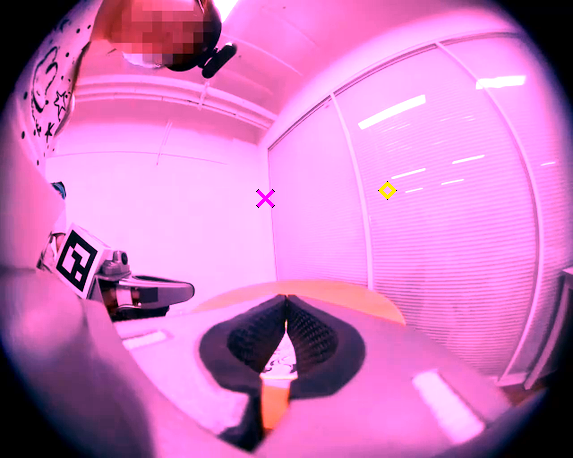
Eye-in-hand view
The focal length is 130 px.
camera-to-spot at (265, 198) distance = 1.79 meters
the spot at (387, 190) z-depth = 0.73 meters
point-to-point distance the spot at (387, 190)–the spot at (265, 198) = 1.42 meters
